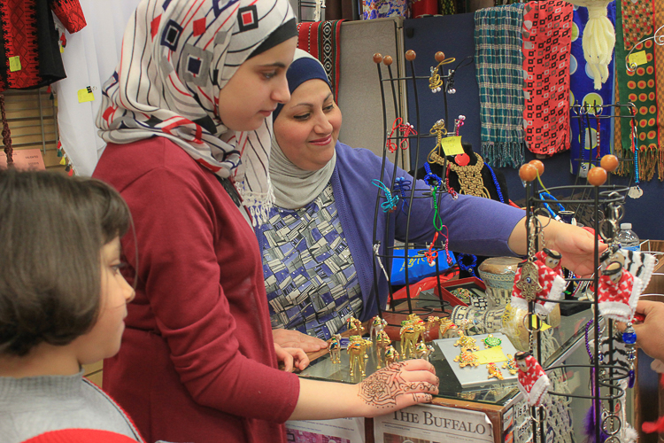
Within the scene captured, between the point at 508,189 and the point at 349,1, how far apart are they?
1337 millimetres

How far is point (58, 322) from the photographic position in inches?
22.2

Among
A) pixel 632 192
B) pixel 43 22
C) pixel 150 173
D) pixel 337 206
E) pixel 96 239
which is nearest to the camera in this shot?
pixel 96 239

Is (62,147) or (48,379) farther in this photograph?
(62,147)

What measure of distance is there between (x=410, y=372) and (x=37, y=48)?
1888mm

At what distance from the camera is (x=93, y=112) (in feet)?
7.58

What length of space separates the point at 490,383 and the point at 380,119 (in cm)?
221

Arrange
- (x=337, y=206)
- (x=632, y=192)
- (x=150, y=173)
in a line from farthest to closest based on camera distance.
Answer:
(x=632, y=192), (x=337, y=206), (x=150, y=173)

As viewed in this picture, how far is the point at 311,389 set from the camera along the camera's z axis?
858 mm

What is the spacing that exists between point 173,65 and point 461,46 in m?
2.29

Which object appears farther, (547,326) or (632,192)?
(632,192)

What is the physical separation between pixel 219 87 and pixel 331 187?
63 cm

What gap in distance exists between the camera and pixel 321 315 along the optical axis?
1.33 m

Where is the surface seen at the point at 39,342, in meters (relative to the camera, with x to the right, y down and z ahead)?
(-0.31, 0.13, 0.58)

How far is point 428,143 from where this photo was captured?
3016 mm

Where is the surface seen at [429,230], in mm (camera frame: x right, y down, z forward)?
(257, 24, 1454)

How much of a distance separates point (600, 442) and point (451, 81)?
0.77 metres

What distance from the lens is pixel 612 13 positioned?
97.6 inches

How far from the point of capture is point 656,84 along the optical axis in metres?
2.44

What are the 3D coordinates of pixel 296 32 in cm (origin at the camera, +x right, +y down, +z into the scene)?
(-6, -30, 89)

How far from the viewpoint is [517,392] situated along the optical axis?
0.92m

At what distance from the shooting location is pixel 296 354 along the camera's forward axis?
1.12m

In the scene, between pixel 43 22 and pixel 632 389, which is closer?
pixel 632 389
